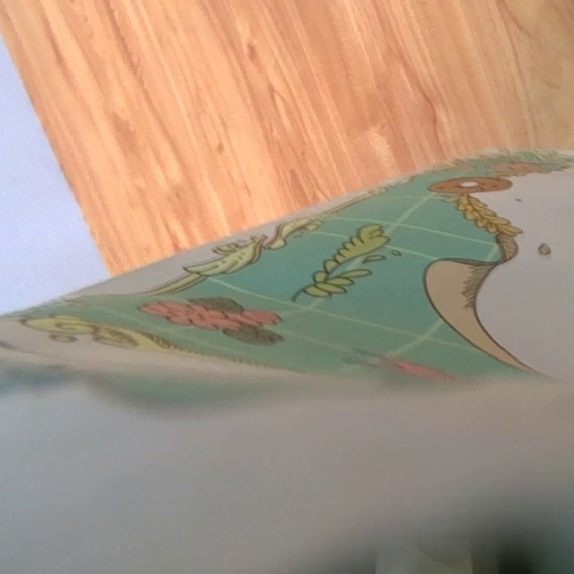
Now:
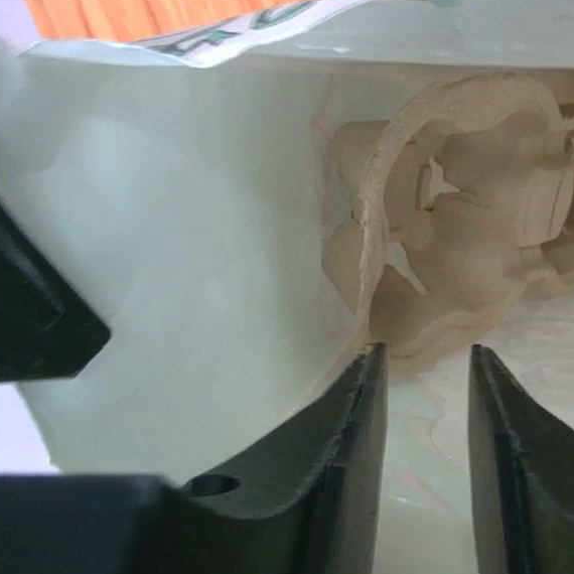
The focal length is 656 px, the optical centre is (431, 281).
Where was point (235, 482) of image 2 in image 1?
on the gripper
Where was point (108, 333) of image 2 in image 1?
moved
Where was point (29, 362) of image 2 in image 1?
moved
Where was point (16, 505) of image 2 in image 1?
on the gripper
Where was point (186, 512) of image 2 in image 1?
on the gripper
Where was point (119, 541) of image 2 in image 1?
on the gripper
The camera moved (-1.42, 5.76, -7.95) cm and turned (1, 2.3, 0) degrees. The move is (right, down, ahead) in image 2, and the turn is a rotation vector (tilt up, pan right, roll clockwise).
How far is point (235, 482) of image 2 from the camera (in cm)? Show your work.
Same point in image 1: it moves with the camera, so can't triangulate
Estimated depth ≈ 7.5 cm
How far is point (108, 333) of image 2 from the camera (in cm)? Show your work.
Same point in image 1: it moved, so can't triangulate
Estimated depth ≈ 12.8 cm
